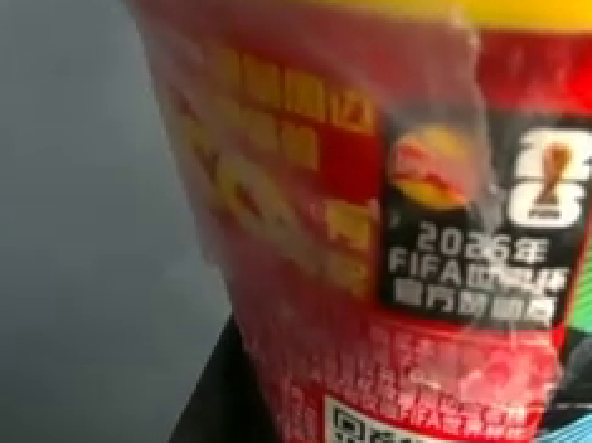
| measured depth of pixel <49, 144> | 30.4 cm |
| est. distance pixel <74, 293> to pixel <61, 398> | 3.7 cm |
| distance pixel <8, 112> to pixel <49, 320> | 9.6 cm |
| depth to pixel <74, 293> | 26.2 cm |
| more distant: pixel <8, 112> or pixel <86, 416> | Pixel <8, 112> |
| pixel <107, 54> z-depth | 33.8 cm |
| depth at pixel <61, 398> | 23.8 cm |
